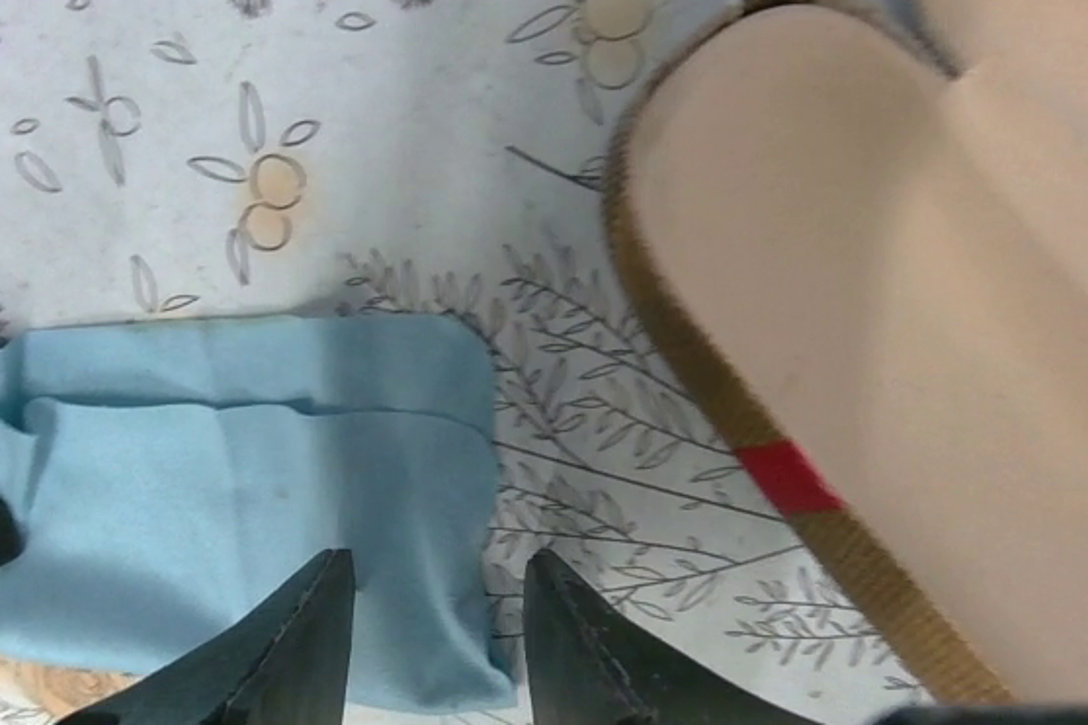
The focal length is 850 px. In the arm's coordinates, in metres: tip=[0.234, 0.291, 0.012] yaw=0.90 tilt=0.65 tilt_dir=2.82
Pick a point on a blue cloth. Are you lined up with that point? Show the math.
Blue cloth: pixel (198, 450)
Going straight down, the gripper lands at: (444, 556)
Gap right in the picture ~ -0.049 m
Gap up in the picture ~ 0.018 m
Picture right, in the arm's axes = (cos(yaw), sin(yaw)) = (cos(0.90), sin(0.90)) = (0.622, 0.783)
Picture up, in the arm's axes = (-sin(yaw), cos(yaw)) = (-0.783, 0.622)
Move = gap right * picture right + gap up * picture up = -0.049 * (0.622, 0.783) + 0.018 * (-0.783, 0.622) = (-0.045, -0.027) m
Target = tip + move = (0.234, 0.291) + (-0.045, -0.027) = (0.189, 0.264) m
Length of the move = sqrt((-0.045)**2 + (-0.027)**2) = 0.052 m
Lined up (within 0.02 m)? 0.052 >= 0.02, so no
